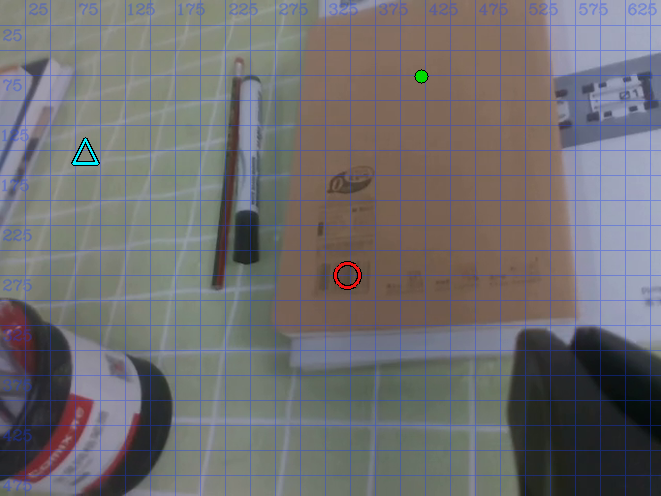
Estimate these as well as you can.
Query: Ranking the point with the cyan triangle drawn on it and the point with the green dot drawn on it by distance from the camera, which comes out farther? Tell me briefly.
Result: That's the point with the cyan triangle drawn on it.
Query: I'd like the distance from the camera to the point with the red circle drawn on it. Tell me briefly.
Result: It's 0.311 m away.
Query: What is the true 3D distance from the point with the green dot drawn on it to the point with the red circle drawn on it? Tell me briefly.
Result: About 0.125 m apart.
